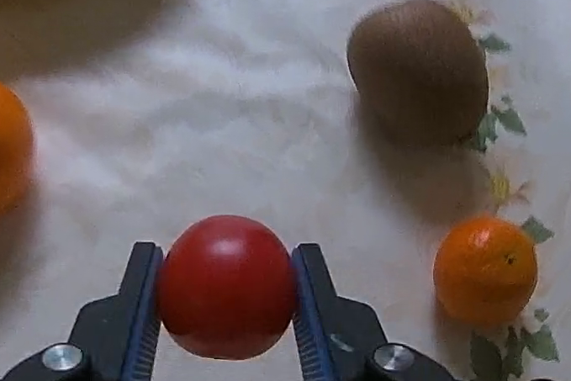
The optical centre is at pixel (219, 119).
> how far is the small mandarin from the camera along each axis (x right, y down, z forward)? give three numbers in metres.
(0.083, 0.044, 0.143)
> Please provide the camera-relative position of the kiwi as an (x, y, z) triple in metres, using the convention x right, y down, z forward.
(0.072, -0.022, 0.179)
